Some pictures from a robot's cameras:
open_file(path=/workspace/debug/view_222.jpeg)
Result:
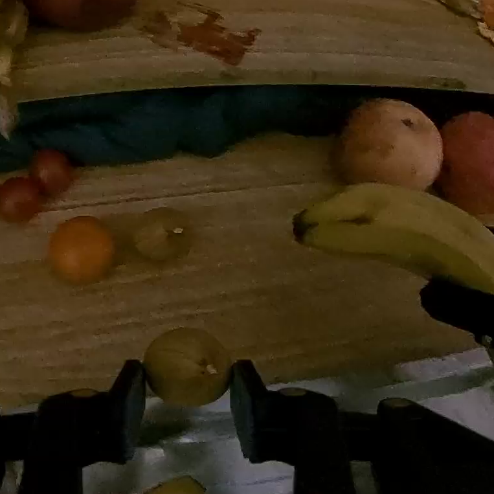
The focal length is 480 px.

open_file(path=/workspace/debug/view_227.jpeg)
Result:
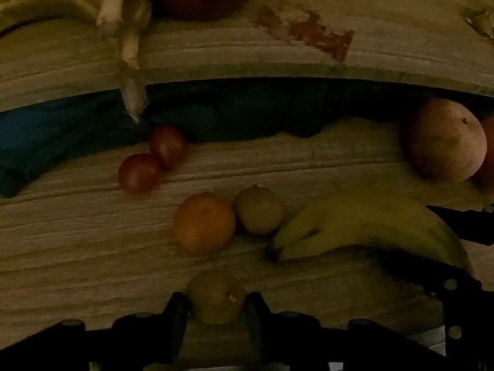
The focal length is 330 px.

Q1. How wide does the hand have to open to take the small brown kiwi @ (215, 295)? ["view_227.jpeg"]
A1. About 0.025 m.

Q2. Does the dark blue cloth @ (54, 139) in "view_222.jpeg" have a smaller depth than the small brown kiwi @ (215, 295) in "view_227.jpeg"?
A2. No.

